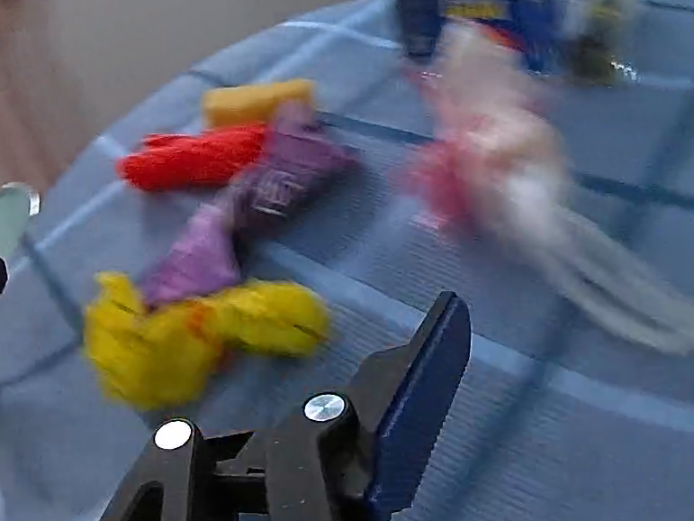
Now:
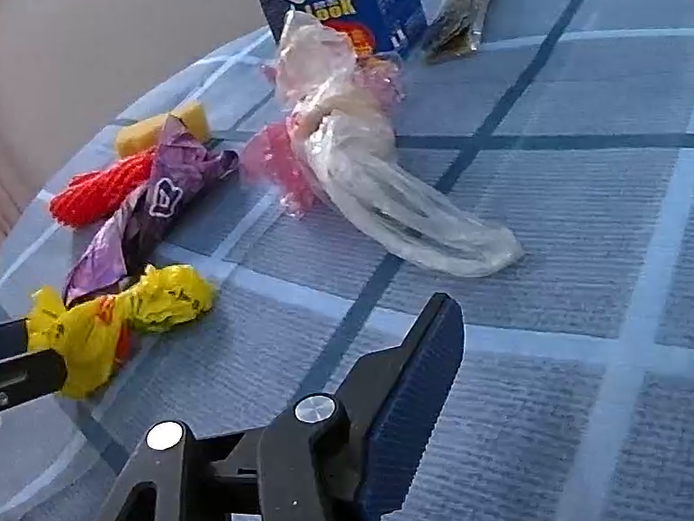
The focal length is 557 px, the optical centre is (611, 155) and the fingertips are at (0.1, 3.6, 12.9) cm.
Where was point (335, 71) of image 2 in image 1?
[509, 96]
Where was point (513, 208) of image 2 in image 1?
out of view
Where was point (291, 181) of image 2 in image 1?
[447, 208]
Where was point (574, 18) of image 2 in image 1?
out of view
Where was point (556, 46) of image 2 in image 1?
out of view
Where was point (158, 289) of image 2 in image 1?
[284, 313]
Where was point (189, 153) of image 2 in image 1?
[310, 147]
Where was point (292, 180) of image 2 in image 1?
[449, 207]
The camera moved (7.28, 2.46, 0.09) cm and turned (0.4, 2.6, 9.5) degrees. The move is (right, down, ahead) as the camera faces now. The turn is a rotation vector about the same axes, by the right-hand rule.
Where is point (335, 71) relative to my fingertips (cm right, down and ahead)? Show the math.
In image 1: (509, 96)
Lens distortion: too large to triangulate
Depth by eye ≈ 24.5 cm
Right of the camera ≈ -13.4 cm
Down from the camera ≈ -4.1 cm
From the fingertips = (right, down, depth) − fingertips = (-13.4, -4.1, 24.5) − (0.1, 3.6, 12.9) = (-13.5, -7.7, 11.6) cm
Would closing now pinch that exact spot? no
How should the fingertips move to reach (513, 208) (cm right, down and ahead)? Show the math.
In image 1: out of view, so can't triangulate
Depth by eye ≈ 21.9 cm
Right of the camera = (x − centre x) × depth ÷ focal length = (513 − 611) × 21.9 ÷ 557 = -3.9 cm
Down from the camera = (y − centre y) × depth ÷ focal length = (208 − 155) × 21.9 ÷ 557 = 2.1 cm
From the fingertips = (right, down, depth) − fingertips = (-3.9, 2.1, 21.9) − (0.1, 3.6, 12.9) = (-4.0, -1.5, 9.0) cm
Would closing now pinch that exact spot? no
